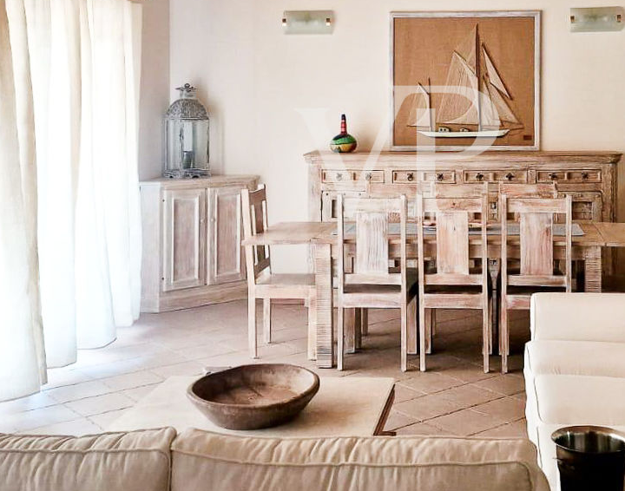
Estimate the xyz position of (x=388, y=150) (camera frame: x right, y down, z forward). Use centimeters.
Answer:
(62, -77, 679)

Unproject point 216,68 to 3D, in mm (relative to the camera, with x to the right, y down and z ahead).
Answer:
(-791, -1476, 7011)

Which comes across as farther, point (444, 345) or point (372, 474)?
point (444, 345)

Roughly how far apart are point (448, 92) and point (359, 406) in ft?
14.2

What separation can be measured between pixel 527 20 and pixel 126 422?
500cm

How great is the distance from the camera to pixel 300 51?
686 cm

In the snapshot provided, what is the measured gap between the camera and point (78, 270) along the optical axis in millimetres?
5607

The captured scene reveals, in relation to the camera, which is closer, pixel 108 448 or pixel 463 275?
pixel 108 448

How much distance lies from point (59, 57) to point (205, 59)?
6.45ft

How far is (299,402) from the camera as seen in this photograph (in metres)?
2.63

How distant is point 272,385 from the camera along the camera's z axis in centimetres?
290

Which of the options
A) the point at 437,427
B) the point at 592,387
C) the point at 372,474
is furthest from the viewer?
the point at 437,427

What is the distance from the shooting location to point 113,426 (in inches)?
153

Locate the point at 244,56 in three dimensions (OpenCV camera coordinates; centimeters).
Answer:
(-56, -156, 695)

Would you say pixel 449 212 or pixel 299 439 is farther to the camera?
pixel 449 212

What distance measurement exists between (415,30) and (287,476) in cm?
563

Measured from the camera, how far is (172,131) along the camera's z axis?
22.8 ft

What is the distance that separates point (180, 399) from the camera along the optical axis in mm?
2981

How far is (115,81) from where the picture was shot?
5.91 meters

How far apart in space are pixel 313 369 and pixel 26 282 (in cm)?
163

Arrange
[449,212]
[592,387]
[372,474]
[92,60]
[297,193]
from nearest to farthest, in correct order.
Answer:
[372,474]
[592,387]
[449,212]
[92,60]
[297,193]

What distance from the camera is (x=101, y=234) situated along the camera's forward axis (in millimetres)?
5762

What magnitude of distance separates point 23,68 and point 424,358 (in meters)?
2.78
